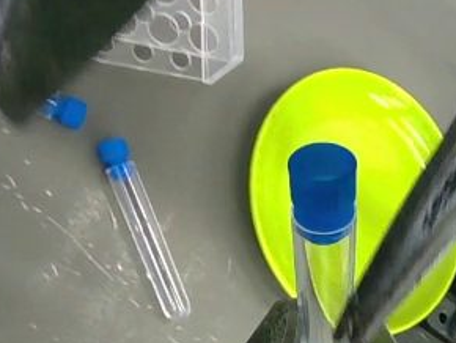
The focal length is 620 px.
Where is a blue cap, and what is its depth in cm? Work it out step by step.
Position in the image: (321, 167)
Edges: (322, 143), (322, 244)
Apparent span = 244 - 143 = 101 px
Physical span ≈ 1.9 cm
Depth = focal length · physical span / apparent span = 620 · 1.9 / 101 = 11.7 cm
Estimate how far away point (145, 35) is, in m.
0.28
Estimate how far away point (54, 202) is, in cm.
26.6
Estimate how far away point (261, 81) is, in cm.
33.6
